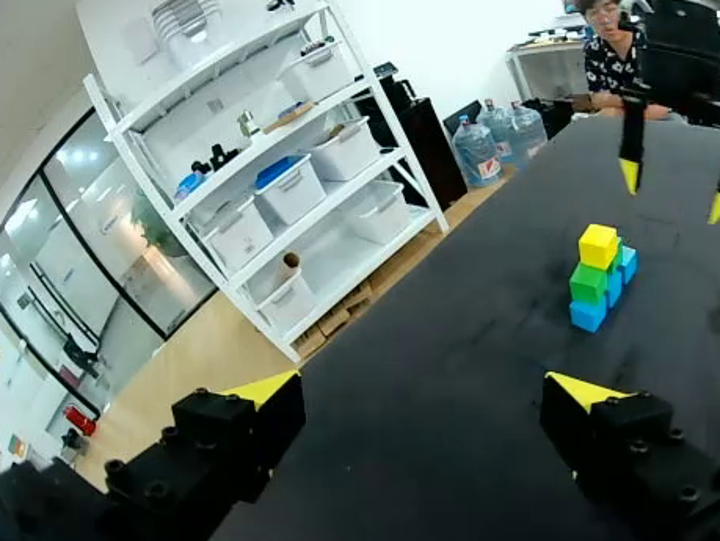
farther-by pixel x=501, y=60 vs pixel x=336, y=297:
0.4 meters
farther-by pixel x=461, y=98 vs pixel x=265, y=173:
0.6 meters
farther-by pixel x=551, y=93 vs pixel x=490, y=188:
0.3 meters
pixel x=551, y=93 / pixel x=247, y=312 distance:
2.9 meters
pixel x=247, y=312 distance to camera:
1.5 meters
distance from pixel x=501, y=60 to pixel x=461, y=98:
0.5 meters
